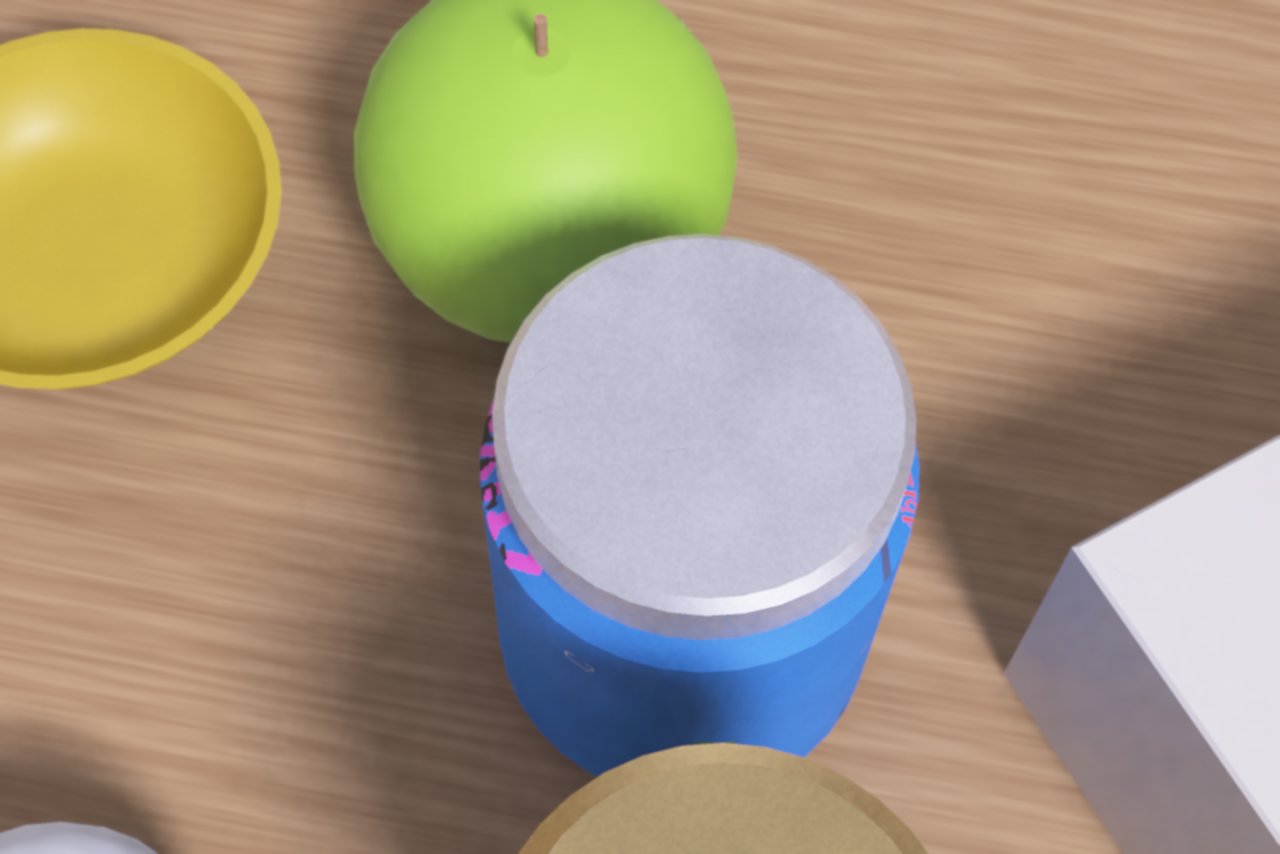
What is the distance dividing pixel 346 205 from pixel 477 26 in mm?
78

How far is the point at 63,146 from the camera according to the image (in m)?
0.461

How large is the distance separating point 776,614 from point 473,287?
0.369 feet

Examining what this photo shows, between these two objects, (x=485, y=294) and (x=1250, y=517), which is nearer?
(x=1250, y=517)

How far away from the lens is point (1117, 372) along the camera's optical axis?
44.8 cm

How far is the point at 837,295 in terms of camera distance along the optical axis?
1.115 feet

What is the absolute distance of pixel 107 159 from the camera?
0.462 meters

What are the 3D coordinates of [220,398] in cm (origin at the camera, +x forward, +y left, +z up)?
(44.1, 9.0, 0.6)

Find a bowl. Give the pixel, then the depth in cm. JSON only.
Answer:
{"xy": [123, 204], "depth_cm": 45.7}

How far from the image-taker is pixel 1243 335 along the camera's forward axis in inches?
17.80

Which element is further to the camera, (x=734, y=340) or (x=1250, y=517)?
(x=1250, y=517)

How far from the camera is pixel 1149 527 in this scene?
0.357m

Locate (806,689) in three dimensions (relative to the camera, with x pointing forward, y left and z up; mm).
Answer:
(356, -29, -45)

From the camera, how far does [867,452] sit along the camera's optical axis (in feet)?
1.074

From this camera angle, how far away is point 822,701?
37.2cm

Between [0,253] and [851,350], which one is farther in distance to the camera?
[0,253]

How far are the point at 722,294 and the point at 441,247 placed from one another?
3.14 inches

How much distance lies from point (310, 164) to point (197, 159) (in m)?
0.025
